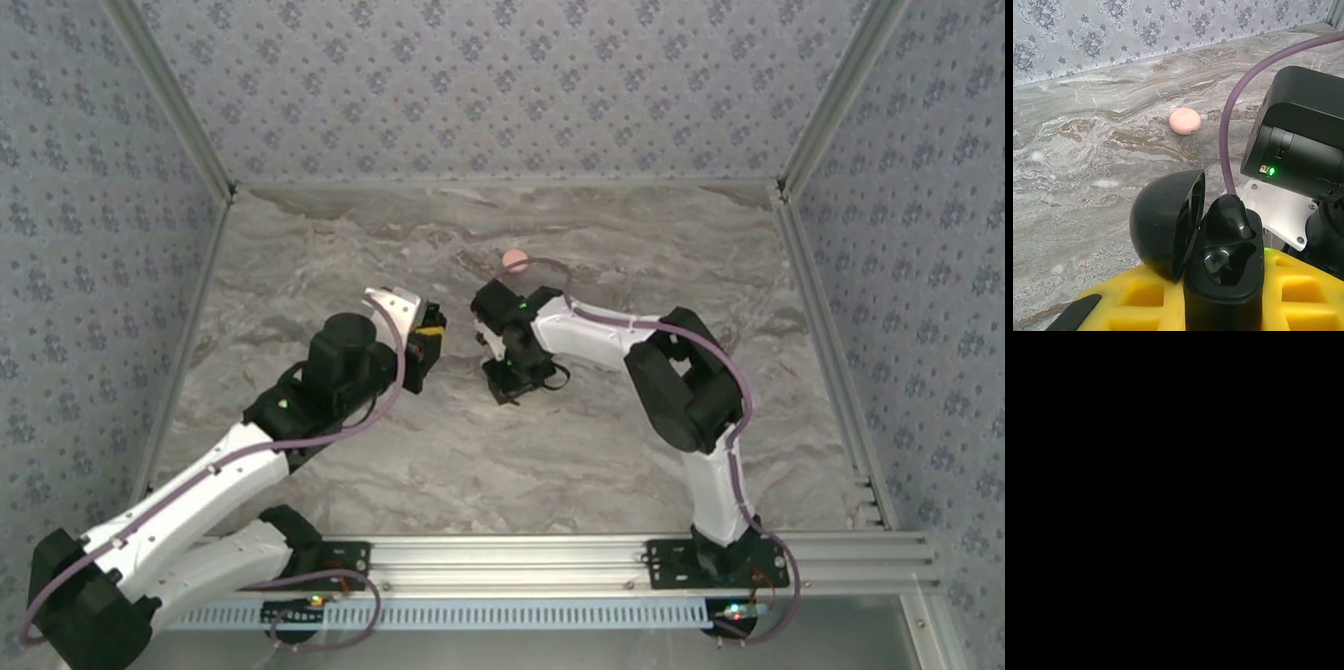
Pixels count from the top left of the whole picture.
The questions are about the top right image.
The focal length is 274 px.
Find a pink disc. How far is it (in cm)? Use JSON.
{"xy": [1186, 122], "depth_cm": 41.7}
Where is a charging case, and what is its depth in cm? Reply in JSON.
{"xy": [1223, 272], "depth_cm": 7.3}
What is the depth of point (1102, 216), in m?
0.33
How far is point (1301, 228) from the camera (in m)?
0.22
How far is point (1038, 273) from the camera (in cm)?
28.2
